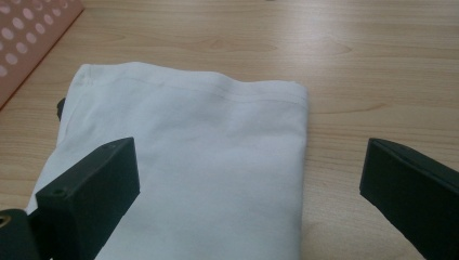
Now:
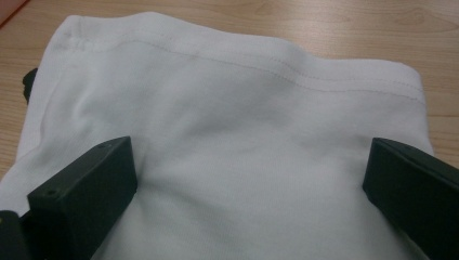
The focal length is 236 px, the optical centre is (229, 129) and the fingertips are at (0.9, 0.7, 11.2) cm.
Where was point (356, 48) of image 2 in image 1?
[277, 69]
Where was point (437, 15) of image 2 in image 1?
[338, 42]
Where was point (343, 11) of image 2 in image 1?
[272, 42]
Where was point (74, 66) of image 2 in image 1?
[86, 94]
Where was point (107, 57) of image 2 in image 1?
[107, 88]
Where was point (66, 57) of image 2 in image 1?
[82, 90]
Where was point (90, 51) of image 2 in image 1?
[96, 85]
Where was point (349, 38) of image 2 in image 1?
[273, 62]
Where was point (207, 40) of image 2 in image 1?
[169, 74]
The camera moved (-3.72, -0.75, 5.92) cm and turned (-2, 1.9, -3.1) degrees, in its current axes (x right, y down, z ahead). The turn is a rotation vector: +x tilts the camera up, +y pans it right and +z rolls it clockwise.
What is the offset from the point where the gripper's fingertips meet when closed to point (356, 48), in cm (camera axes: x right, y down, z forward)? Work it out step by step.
In image 1: (277, 69)
Lens distortion: small
Corrected for the turn = (277, 69) rotated by (2, -1.9, 3.1) degrees = (273, 63)
Disparity in x = 273 - 356 = -83 px
Pixels from centre = 273 - 229 = 44 px
Depth = (focal length · move right - pixels from centre · move ahead) / disparity = (236 · (-3.72) - 44 · 5.92) / (-83) = (-877.92 - 260.48) / (-83) = -1138.4 / (-83) = 13.7 cm
Right of the camera ≈ 7.5 cm
Down from the camera ≈ -4.8 cm
From the fingertips = (right, down, depth) - fingertips = (7.5, -4.8, 13.7) - (0.9, 0.7, 11.2) = (6.6, -5.5, 2.5) cm
Would closing now pinch that exact spot? no
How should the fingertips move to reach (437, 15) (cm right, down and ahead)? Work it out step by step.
In image 1: (338, 42)
Lens distortion: small
Corrected for the turn = (338, 42) rotated by (2, -1.9, 3.1) degrees = (335, 40)
Disparity in x = 335 - 437 = -102 px
Pixels from centre = 335 - 229 = 106 px
Depth = (focal length · move right - pixels from centre · move ahead) / disparity = (236 · (-3.72) - 106 · 5.92) / (-102) = (-877.92 - 627.52) / (-102) = -1505.44 / (-102) = 14.8 cm
Right of the camera ≈ 13.2 cm
Down from the camera ≈ -7.2 cm
From the fingertips = (right, down, depth) - fingertips = (13.2, -7.2, 14.8) - (0.9, 0.7, 11.2) = (12.3, -7.9, 3.6) cm
Would closing now pinch that exact spot? no
